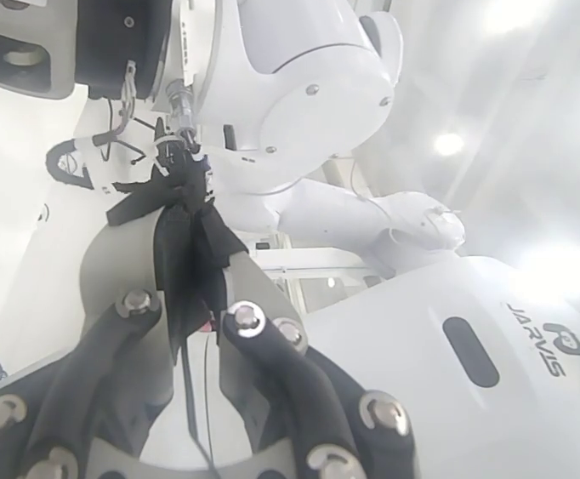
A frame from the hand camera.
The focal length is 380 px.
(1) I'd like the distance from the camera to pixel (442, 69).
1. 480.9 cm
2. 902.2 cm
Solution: 1
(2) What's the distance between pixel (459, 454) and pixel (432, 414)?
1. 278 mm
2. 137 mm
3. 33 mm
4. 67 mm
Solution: 3
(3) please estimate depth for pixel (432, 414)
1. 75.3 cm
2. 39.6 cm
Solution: 2
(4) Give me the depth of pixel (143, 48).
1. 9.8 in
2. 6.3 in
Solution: 2
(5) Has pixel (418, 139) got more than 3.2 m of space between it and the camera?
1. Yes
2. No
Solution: 1
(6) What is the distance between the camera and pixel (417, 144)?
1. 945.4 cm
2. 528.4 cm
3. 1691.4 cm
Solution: 2
